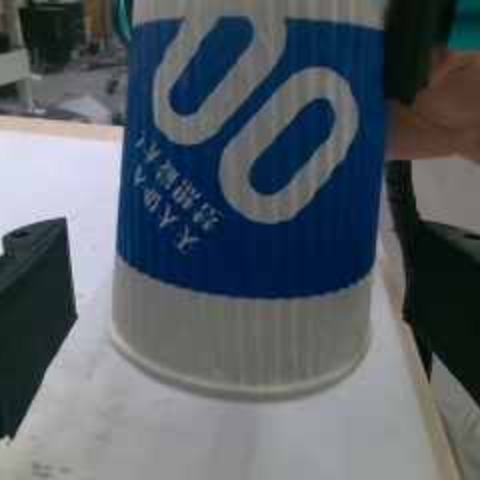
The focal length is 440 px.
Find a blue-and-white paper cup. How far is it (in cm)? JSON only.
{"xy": [257, 113], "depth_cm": 8.7}
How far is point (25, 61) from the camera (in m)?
2.505
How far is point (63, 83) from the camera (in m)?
3.367
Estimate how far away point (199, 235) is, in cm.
9.4
